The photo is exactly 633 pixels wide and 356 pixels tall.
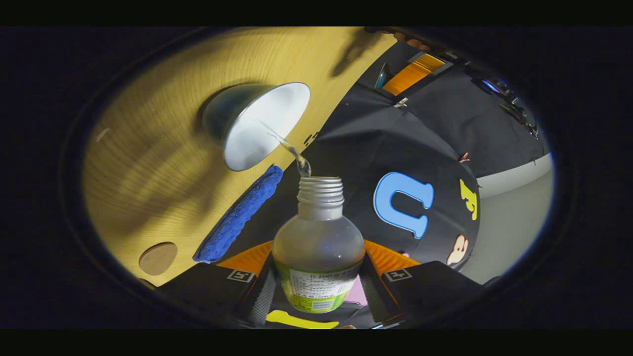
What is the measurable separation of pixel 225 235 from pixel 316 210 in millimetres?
230

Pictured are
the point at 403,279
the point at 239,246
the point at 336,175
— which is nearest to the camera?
the point at 403,279

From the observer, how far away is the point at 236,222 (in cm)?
24.8

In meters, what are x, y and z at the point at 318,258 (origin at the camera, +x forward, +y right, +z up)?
(0.082, 0.001, -0.047)

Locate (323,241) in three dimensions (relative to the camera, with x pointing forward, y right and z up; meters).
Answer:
(0.087, 0.004, -0.036)

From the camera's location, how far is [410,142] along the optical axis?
517 mm

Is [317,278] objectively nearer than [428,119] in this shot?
Yes

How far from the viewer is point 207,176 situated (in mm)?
130

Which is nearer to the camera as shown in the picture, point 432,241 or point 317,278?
point 317,278

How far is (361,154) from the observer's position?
550 mm

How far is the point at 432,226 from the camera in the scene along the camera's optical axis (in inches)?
17.94

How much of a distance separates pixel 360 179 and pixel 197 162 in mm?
490

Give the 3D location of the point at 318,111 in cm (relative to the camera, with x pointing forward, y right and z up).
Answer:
(37.9, 0.4, 25.7)

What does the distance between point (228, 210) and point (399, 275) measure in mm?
274

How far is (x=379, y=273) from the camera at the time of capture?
0.074 metres

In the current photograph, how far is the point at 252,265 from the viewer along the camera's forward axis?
0.279ft

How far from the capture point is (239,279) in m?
0.060

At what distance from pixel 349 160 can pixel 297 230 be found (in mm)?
498

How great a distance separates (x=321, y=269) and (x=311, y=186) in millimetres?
60

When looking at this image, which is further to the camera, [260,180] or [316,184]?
[260,180]

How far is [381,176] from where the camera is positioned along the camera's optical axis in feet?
1.665

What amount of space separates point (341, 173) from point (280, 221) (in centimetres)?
28.1

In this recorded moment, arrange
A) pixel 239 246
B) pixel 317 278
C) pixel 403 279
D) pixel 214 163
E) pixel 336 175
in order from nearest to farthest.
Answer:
pixel 403 279 → pixel 317 278 → pixel 214 163 → pixel 239 246 → pixel 336 175
